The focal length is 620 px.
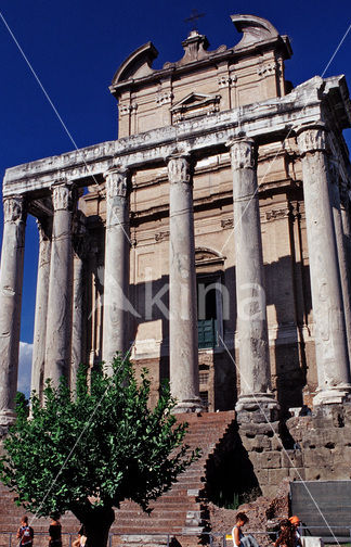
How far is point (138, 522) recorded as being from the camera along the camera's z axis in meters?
16.7

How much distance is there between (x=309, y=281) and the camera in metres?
27.4

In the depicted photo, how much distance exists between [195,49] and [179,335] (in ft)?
60.6

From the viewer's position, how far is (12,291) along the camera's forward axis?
2641 centimetres

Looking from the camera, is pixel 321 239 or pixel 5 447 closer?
pixel 5 447

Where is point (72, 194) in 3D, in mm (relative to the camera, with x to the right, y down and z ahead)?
(-4563, -3460, 27471)

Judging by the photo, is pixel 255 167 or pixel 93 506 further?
pixel 255 167

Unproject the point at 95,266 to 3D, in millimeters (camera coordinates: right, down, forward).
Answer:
(-4163, -365, 32426)

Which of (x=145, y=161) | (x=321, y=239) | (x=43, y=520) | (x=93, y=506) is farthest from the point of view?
(x=145, y=161)

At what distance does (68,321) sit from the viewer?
1007 inches

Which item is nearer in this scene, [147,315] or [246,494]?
[246,494]

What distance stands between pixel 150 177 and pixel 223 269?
7164 mm

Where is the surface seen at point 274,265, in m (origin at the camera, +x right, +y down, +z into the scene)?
(4.49, -0.37, 28.03)

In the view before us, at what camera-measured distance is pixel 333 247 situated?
21833 millimetres

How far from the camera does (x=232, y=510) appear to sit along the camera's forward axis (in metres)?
16.7

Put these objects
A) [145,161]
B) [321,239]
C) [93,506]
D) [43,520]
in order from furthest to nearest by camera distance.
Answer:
[145,161]
[321,239]
[43,520]
[93,506]

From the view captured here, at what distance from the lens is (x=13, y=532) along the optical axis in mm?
17460

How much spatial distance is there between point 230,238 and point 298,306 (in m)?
4.76

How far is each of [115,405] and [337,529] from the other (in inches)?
360

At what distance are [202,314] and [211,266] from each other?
234 cm

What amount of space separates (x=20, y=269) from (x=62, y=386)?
16.9m

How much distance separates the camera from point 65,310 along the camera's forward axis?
2553 centimetres

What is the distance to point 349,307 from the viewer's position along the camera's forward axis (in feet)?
78.8
